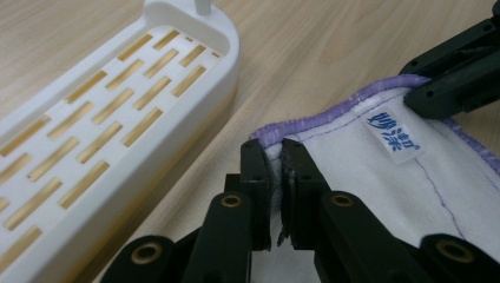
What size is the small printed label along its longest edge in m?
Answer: 0.022 meters
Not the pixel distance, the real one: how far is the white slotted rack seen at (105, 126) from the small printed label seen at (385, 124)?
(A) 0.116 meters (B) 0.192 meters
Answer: A
